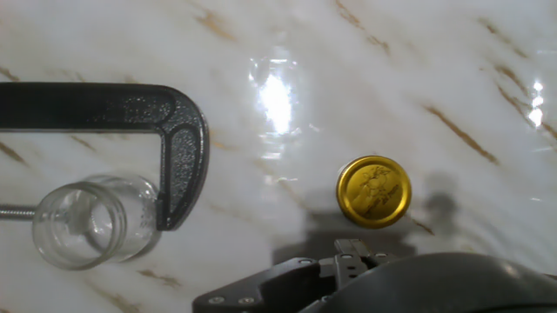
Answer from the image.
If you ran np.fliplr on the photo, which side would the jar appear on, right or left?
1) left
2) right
2)
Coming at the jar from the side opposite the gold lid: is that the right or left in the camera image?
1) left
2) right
1)
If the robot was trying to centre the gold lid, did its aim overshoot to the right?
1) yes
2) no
2)
